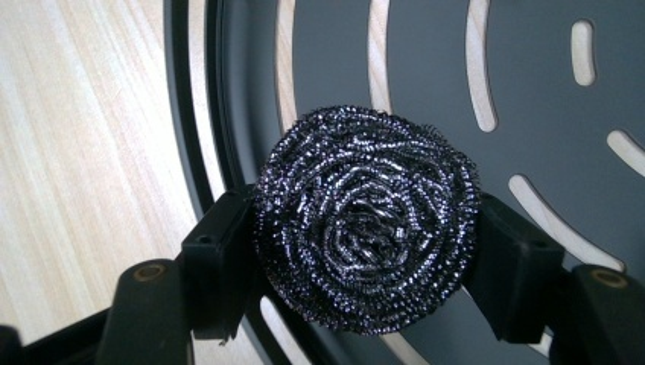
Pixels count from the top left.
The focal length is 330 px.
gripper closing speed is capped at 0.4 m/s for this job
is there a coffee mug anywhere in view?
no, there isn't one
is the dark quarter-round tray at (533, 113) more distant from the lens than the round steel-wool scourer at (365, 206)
yes
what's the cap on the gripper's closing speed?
the closing speed is capped at 0.4 m/s.
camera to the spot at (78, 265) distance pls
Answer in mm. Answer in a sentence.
It's about 160 mm away.
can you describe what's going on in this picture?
a black gripper has its two fingers on either side of a round, shiny metal scourer. under it is a dark grey slotted surface with a curved rim, and a pale wood-grain surface shows on the left and through the slots.
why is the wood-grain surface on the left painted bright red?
it's not red, it's a pale wood color
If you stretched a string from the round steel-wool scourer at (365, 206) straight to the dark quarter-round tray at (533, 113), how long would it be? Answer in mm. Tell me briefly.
Roughly 108 mm in a straight line.
